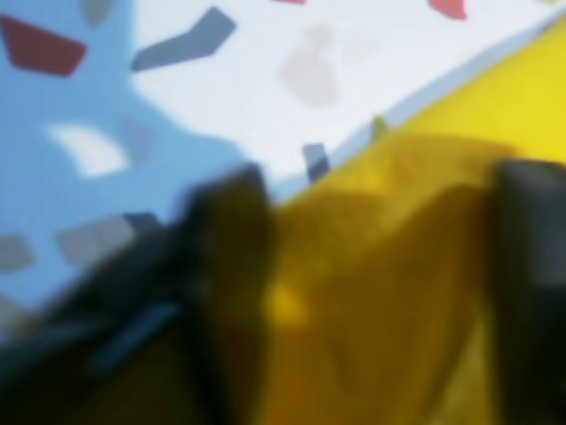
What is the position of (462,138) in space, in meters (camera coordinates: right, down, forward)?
(0.034, -0.014, 0.119)

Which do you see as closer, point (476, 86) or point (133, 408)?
point (133, 408)

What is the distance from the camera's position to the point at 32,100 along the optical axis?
0.13m

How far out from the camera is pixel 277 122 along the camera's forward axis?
12.6 cm

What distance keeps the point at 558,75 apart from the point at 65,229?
0.10m

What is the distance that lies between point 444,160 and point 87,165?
6.5cm

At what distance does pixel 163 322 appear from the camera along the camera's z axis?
0.275 feet

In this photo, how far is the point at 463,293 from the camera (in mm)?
113

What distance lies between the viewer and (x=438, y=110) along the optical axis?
0.403 feet

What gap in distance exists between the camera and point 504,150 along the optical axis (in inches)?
4.64

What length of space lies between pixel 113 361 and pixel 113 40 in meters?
0.07

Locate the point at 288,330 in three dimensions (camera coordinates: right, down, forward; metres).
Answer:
(0.001, 0.021, 0.116)

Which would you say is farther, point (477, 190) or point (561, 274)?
point (477, 190)

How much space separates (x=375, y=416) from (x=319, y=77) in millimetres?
64

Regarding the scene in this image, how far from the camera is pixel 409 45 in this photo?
12.5 cm

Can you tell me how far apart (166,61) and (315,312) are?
2.10 inches

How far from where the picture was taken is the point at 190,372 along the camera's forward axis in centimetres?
9.2

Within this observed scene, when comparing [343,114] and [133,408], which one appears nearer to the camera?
[133,408]

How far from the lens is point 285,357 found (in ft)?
0.38

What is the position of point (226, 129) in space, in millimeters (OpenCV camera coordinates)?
(-10, -15, 126)

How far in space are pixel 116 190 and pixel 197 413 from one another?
1.91 inches
